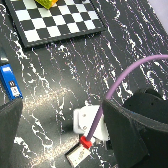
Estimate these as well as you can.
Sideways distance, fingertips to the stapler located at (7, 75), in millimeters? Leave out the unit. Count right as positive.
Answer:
-130
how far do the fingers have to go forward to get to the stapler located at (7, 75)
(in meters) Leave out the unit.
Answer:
0.137
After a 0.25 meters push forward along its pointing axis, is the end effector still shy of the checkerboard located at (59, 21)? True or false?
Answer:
true
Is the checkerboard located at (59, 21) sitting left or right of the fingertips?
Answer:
left
